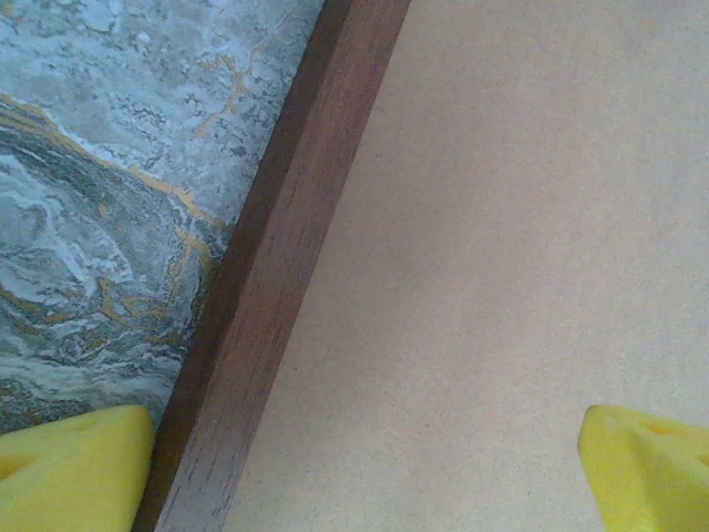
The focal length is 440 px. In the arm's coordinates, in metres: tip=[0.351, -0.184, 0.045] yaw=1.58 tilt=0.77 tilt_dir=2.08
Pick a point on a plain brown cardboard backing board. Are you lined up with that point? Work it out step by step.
Plain brown cardboard backing board: at (511, 279)
Going straight down, the gripper lands at: (289, 387)
Offset right in the image: about 0.100 m
Offset up in the image: about 0.020 m
Image right, in the arm's axes = (cos(yaw), sin(yaw)) = (cos(1.58), sin(1.58)) = (-0.009, 1.000)
Image up, in the arm's axes = (-sin(yaw), cos(yaw)) = (-1.000, -0.009)
Move = offset right * image right + offset up * image up = 0.100 * (-0.009, 1.000) + 0.020 * (-1.000, -0.009) = (-0.021, 0.100) m
Goal = tip + move = (0.351, -0.184) + (-0.021, 0.100) = (0.330, -0.084) m
Length of the move = sqrt((-0.021)^2 + 0.100^2) = 0.102 m
Lined up (within 0.02 m)? 0.102 >= 0.02, so no
